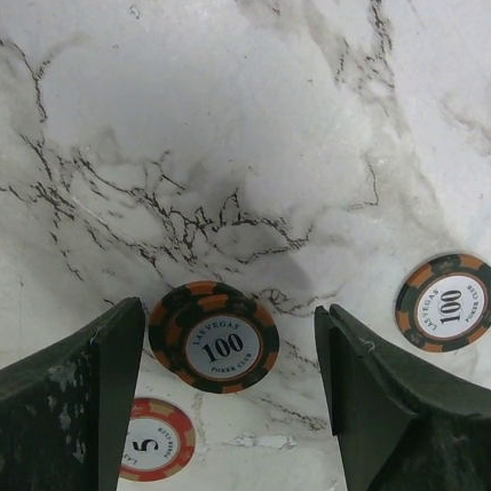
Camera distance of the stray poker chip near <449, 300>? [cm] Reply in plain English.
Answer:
Measured from the camera, the stray poker chip near <449, 300> is 16.6 cm away.
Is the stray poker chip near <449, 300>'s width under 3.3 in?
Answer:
yes
